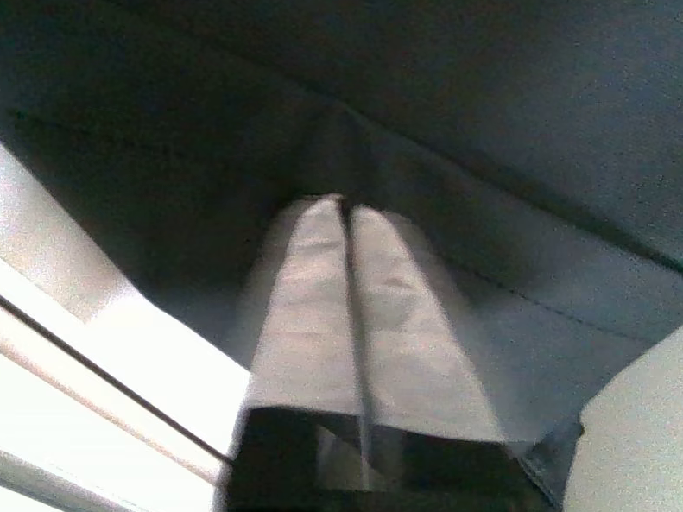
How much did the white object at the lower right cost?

I can't tell its price from the photo.

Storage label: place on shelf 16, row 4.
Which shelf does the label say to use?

The label says to use shelf 16.

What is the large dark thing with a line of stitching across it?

a piece of dark fabric

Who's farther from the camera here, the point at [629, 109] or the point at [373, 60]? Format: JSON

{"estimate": "point at [629, 109]"}

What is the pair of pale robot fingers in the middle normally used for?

gripping and picking things up

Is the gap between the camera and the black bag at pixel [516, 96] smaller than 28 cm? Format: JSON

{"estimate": true}

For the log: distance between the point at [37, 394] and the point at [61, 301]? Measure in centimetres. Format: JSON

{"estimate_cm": 2.4}

